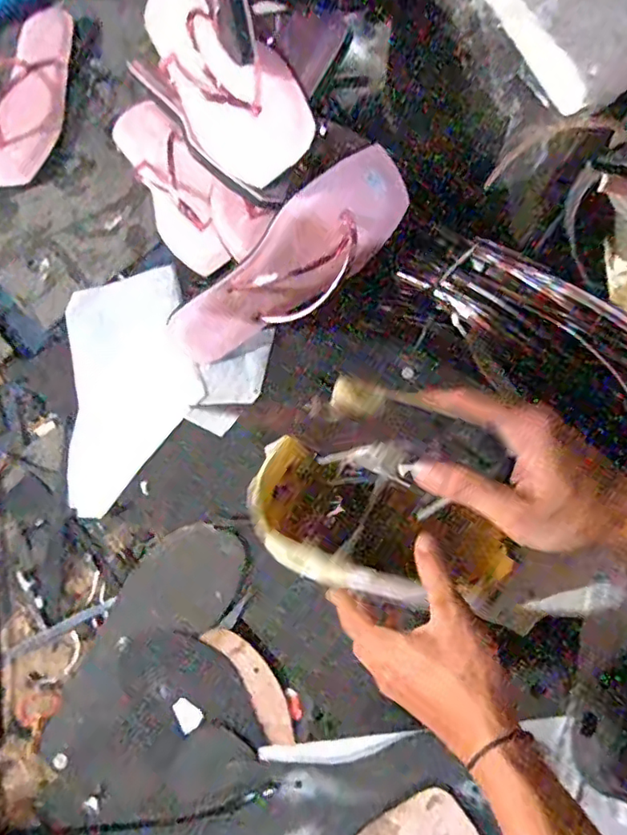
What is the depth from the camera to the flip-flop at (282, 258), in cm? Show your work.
Edge pixels: (186, 355), (398, 167)
Actual size across the line of sight: about 25.8 cm
Size in the image = sqrt((398 - 186)^2 + (355 - 167)^2) = 283 px
Focal length: about 600 px
Distance = focal length * actual size / size in the image = 600 * 25.8 / 283 = 54.7 cm
